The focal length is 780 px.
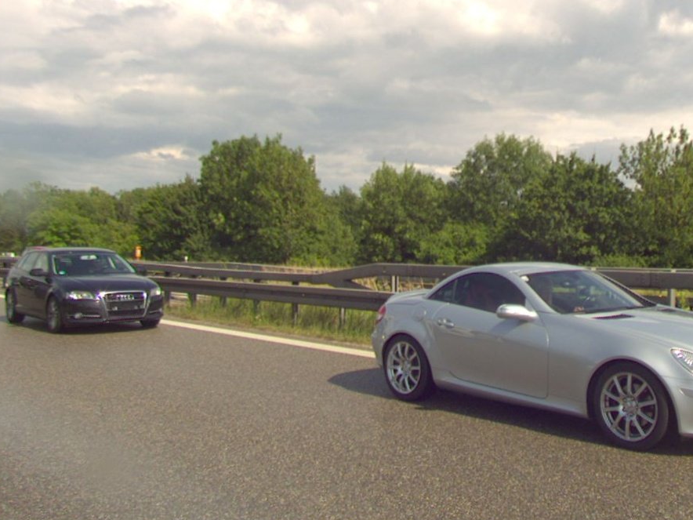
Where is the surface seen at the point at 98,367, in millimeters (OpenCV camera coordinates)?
(-2978, 1258, 10054)

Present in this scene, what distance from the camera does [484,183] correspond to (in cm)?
4874

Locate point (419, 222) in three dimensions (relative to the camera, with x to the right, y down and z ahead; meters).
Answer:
(5.02, -2.52, 53.28)

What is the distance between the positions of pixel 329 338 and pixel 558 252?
28.4m

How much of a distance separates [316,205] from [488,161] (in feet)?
64.7

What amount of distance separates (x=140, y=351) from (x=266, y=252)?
55080mm

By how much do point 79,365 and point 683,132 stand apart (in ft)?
112

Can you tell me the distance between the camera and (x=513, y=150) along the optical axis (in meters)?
48.4

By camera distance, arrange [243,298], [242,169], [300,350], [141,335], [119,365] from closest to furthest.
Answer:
[119,365] < [300,350] < [141,335] < [243,298] < [242,169]

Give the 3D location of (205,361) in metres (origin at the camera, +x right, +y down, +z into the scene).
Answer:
(-1.75, 1.25, 10.29)

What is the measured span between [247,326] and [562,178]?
1123 inches

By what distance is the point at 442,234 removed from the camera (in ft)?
162

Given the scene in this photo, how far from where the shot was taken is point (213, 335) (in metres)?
13.2

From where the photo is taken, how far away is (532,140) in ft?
166

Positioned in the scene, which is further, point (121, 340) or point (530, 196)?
point (530, 196)

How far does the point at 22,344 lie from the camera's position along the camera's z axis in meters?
12.6

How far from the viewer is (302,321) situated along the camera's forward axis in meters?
13.8

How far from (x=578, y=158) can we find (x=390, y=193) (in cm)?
1456

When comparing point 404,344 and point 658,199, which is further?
point 658,199

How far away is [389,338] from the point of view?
7.42 metres

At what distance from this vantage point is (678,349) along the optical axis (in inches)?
218

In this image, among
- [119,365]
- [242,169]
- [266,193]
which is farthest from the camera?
[242,169]

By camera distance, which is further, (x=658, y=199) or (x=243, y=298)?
(x=658, y=199)
